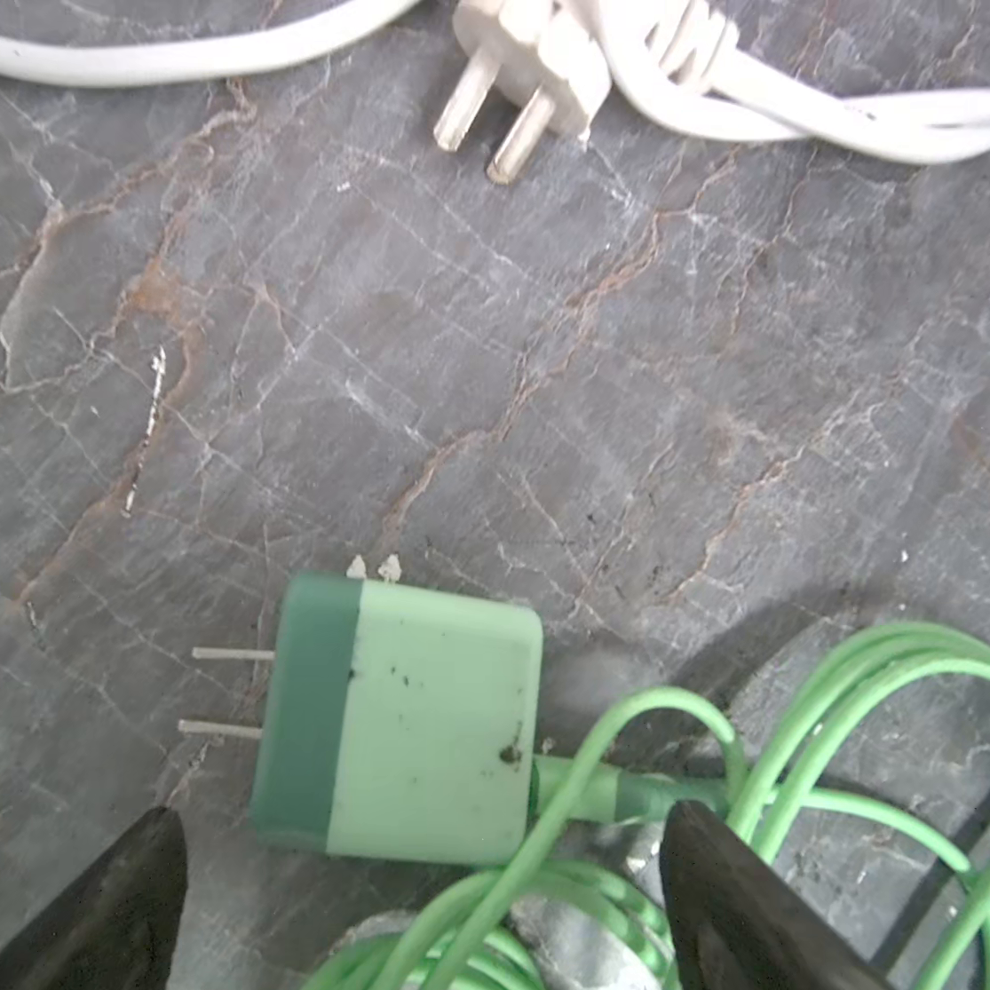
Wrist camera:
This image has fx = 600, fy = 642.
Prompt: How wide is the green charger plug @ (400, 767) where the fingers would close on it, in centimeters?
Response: 4.4 cm

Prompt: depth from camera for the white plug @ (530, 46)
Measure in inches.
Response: 4.4 in

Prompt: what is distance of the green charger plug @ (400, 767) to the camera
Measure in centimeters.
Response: 9.7 cm

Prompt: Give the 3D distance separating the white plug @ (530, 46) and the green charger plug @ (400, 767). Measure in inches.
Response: 4.9 in

